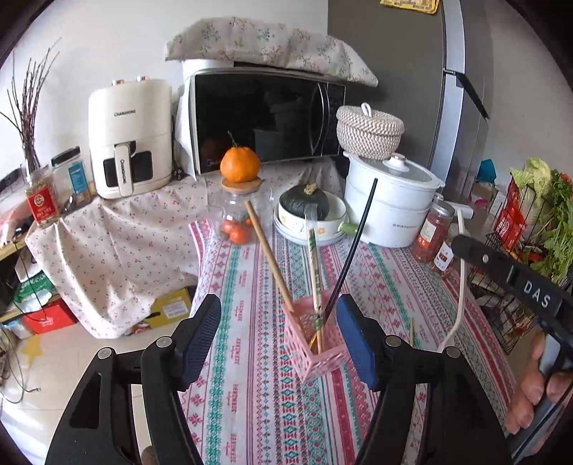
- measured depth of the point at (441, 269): 40cm
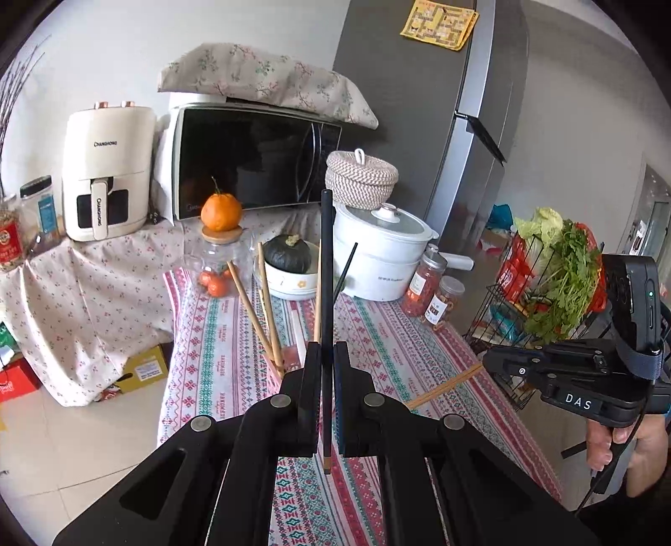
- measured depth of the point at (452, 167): 66cm
